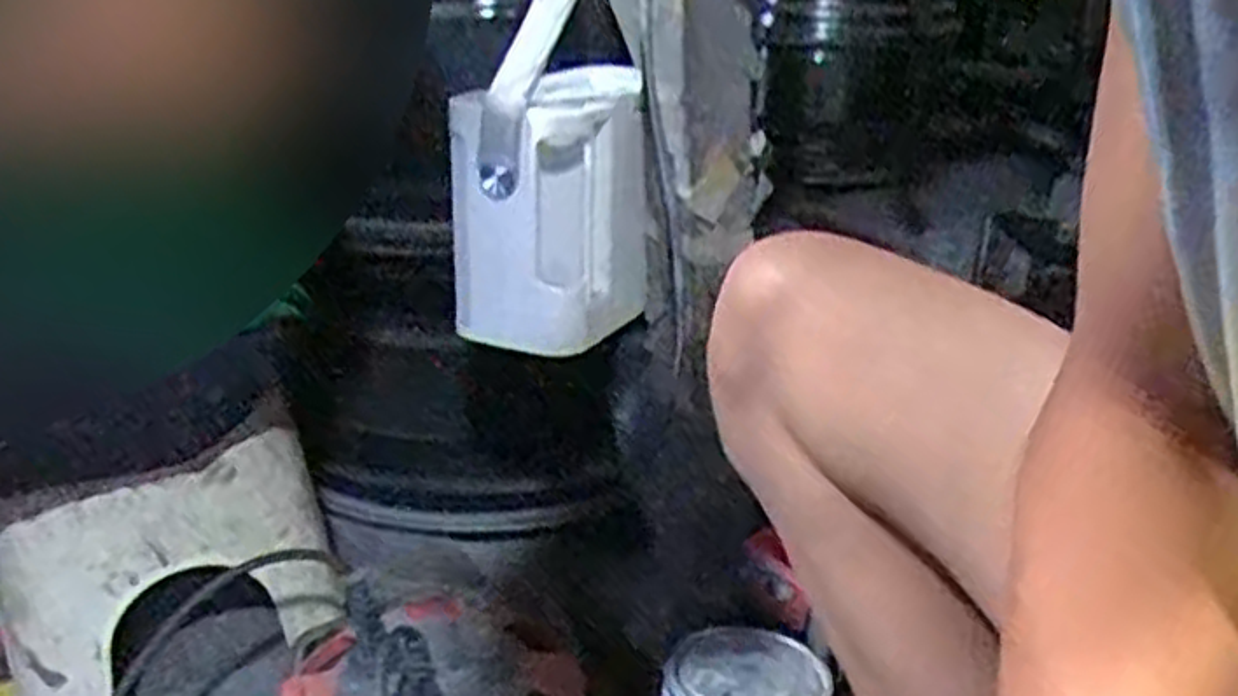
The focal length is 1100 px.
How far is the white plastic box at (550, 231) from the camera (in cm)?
71.6
